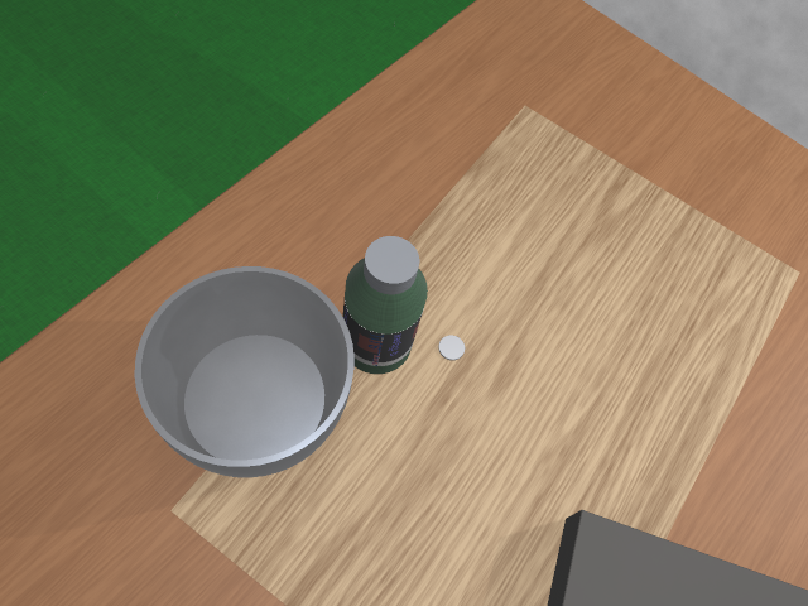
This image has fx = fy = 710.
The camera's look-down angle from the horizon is 63 deg.
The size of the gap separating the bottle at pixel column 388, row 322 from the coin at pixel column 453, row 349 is 1.9cm.
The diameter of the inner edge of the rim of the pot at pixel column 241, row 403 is 11.3cm.
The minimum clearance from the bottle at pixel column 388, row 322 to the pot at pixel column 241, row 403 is 0.5cm.
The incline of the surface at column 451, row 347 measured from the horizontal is 0 deg.
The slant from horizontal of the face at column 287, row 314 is 76 deg.
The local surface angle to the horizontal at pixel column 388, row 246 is 0 deg.
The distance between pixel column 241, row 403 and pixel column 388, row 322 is 11.8cm.
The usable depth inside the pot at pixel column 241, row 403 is 6.5cm.
